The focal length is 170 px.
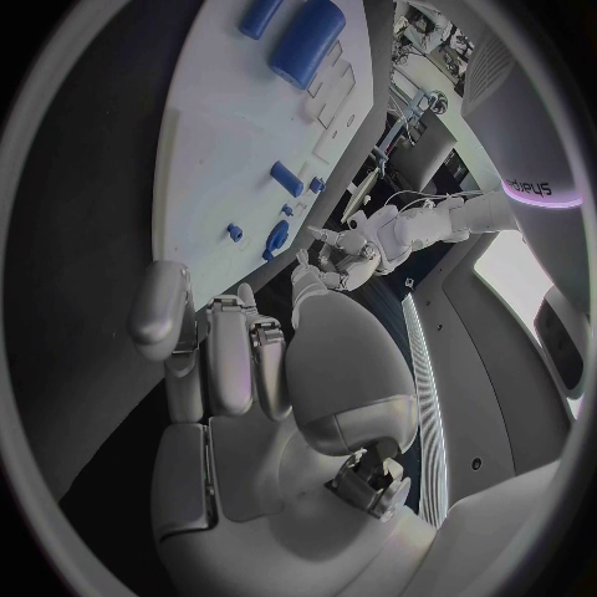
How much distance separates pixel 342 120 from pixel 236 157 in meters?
0.205

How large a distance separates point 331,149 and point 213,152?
249 millimetres

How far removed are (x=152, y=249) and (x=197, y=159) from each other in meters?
0.076

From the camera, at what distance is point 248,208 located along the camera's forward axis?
0.171m

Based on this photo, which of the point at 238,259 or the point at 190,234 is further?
the point at 238,259

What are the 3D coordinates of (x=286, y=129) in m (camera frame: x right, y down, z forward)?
(-0.008, -0.144, 0.145)

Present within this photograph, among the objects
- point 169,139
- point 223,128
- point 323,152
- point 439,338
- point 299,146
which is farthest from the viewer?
point 439,338

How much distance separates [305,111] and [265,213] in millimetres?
123

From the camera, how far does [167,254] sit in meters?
0.108

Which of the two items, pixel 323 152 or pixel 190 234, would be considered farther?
pixel 323 152

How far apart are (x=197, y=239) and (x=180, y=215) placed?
32mm

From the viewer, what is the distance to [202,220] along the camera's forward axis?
0.122 metres

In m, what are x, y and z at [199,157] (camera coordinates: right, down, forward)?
(-0.061, -0.073, 0.083)

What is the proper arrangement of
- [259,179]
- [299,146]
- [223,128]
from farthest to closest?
[299,146] > [259,179] > [223,128]

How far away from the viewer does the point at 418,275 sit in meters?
2.649

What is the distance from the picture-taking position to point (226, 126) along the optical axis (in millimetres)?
84

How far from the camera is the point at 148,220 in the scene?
9.5 cm

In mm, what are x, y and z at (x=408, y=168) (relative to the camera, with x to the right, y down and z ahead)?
(994, -903, 1090)

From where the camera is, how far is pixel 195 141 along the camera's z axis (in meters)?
0.073

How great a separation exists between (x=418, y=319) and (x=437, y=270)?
833 mm

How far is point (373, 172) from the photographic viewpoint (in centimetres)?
141.5

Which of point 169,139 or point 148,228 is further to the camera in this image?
point 148,228

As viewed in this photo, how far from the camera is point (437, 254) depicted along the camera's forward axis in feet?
7.628
